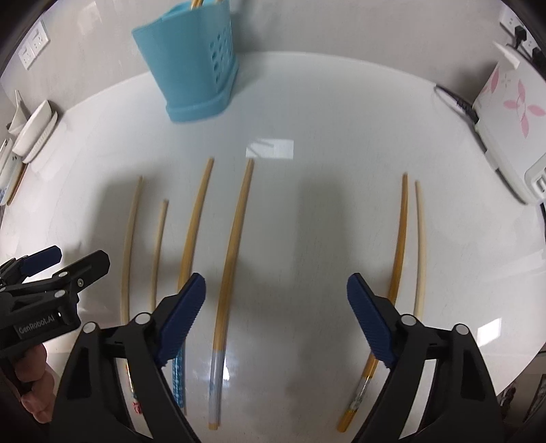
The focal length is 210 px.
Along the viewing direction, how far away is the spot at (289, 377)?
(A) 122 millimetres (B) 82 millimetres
A
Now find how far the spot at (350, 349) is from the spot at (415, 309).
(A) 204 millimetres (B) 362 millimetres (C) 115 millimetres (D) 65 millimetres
D
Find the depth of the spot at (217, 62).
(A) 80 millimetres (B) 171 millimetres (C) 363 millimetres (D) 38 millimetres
B
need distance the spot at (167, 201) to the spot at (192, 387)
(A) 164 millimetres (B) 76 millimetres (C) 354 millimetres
A
